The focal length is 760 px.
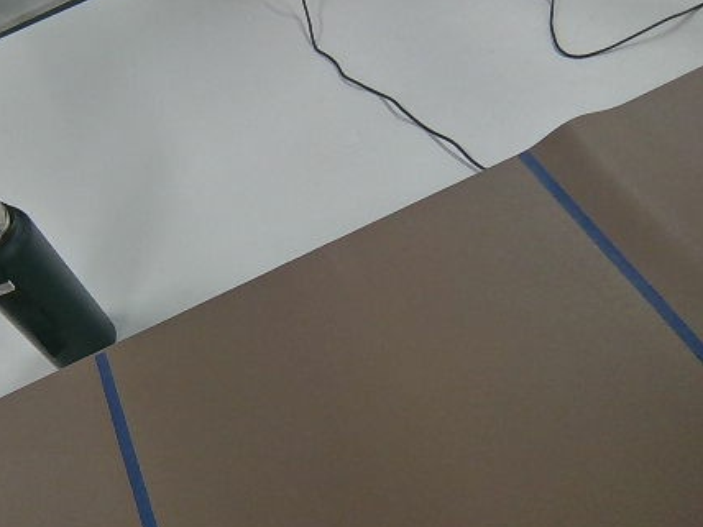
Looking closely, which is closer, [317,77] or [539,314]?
[539,314]

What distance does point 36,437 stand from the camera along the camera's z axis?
1.924 ft

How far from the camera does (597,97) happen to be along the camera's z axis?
0.851m

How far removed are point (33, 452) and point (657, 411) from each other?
46.2 cm

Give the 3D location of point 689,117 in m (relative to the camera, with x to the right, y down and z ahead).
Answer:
(0.288, -0.124, 0.677)

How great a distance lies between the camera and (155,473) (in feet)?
1.816

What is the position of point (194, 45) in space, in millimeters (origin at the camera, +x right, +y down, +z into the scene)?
(-208, -289, 1019)

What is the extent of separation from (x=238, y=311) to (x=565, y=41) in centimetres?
53.0

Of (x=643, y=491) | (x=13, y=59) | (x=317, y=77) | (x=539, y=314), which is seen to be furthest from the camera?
(x=13, y=59)

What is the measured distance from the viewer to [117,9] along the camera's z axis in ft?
3.598

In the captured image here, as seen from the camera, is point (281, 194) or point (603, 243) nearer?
point (603, 243)

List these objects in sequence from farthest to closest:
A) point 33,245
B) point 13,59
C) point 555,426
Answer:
point 13,59 → point 33,245 → point 555,426

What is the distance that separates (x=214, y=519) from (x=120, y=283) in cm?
35.1

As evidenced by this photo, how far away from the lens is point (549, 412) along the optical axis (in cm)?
53.7

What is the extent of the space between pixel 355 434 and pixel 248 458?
80 millimetres

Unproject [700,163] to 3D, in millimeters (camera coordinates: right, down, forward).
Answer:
(285, -81, 646)

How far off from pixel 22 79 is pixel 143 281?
1.401ft

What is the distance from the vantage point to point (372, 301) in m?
0.614

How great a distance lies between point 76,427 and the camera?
0.586m

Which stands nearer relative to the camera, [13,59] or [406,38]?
[406,38]

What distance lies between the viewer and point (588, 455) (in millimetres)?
515

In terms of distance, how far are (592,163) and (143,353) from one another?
0.409 m

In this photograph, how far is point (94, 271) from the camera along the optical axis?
81.6cm
